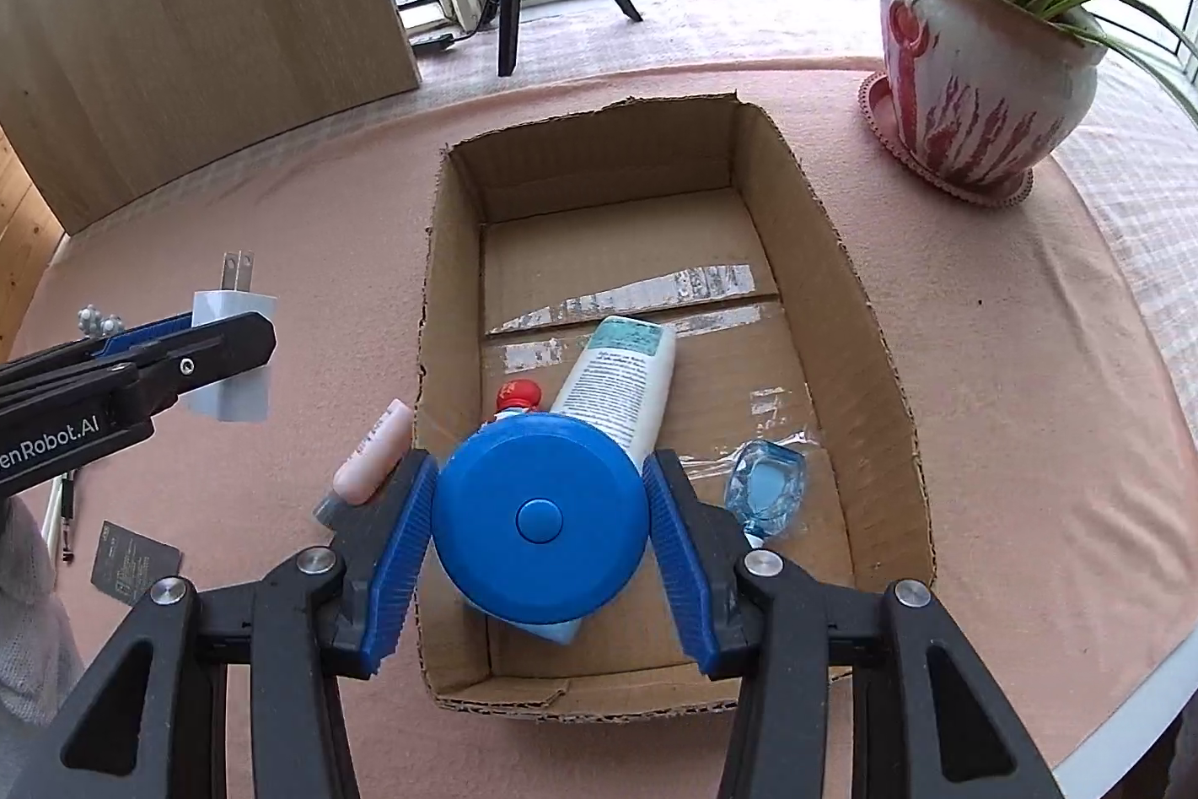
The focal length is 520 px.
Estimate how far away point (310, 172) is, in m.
0.39
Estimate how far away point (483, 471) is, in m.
0.11
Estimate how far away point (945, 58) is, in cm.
18.6
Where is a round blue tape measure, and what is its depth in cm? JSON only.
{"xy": [539, 523], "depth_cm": 10.7}
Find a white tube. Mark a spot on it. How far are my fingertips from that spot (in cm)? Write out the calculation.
Where the fingertips would meet: pixel (541, 470), depth ≈ 12.9 cm
White tube: pixel (615, 384), depth ≈ 21.0 cm
Forward = object depth - fingertip depth = 21.0 - 12.9 = 8.1 cm
Right of the fingertips ≈ 3.1 cm
Down from the fingertips ≈ -1.3 cm
Distance = √(forward² + right² + down²) = √(8.1² + 3.1² + (-1.3)²) = 8.8 cm
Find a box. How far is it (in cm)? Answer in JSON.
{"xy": [450, 249], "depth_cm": 24.6}
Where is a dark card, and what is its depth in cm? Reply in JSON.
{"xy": [134, 569], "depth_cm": 23.4}
